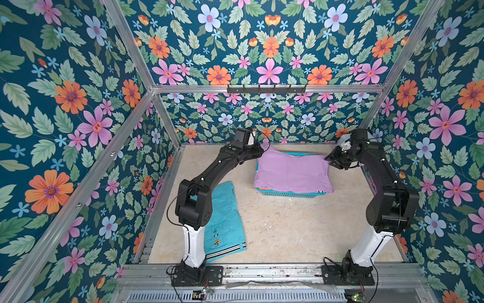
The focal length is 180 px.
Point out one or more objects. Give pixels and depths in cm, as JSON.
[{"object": "black hook rail", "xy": [243, 90], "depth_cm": 94.7}]
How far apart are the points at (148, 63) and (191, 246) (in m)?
0.84
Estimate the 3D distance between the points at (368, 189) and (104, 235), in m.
1.25
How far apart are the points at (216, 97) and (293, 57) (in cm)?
43.7
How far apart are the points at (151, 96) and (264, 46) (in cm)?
61.7
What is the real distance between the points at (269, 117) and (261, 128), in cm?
9.0
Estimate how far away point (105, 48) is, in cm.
68.9
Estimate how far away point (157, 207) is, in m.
1.00
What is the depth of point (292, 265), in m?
0.79
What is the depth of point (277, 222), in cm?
89.8
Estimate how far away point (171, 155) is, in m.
1.22
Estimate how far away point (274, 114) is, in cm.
109.8
